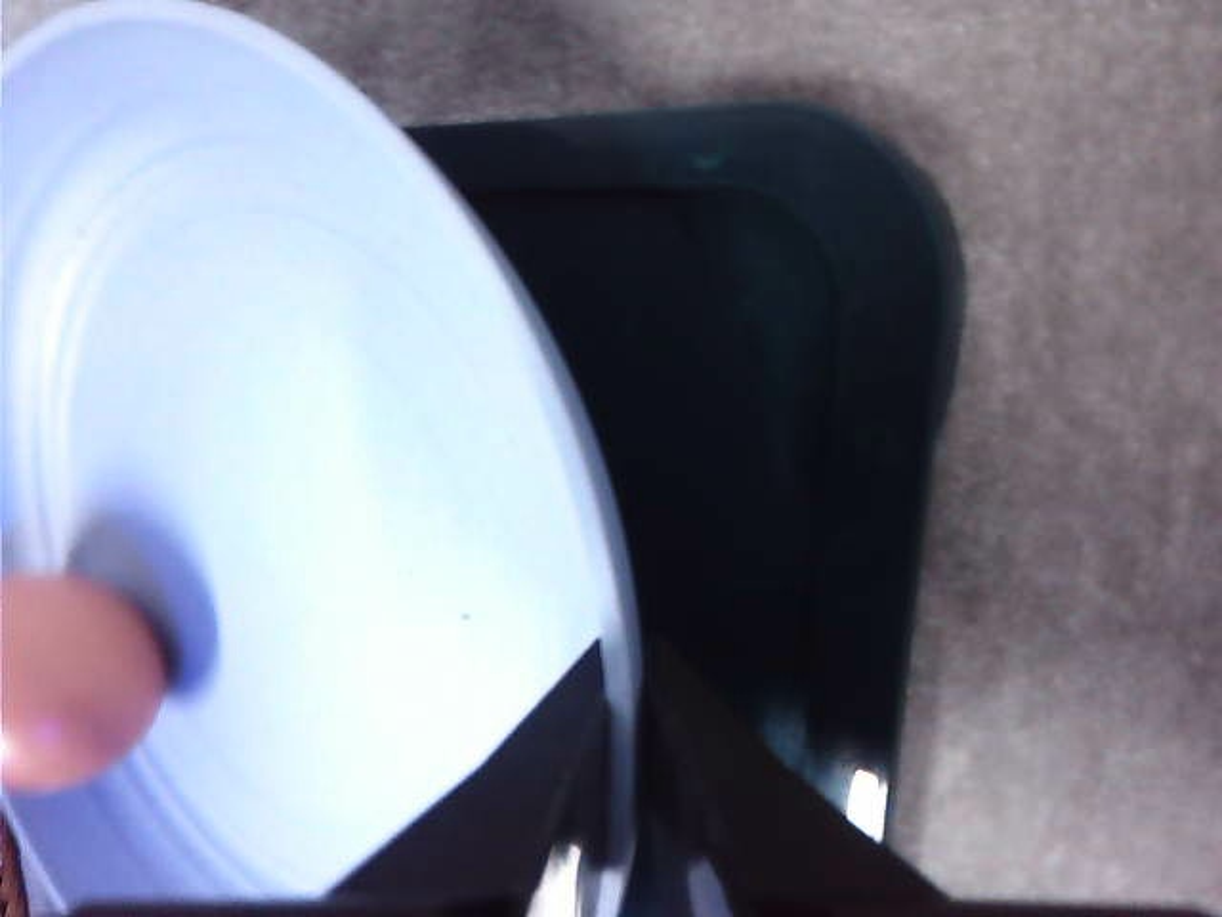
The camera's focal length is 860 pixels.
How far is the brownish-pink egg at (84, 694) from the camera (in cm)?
18.2
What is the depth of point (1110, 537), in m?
0.099
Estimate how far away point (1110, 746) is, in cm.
10.3
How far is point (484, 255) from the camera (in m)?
0.101
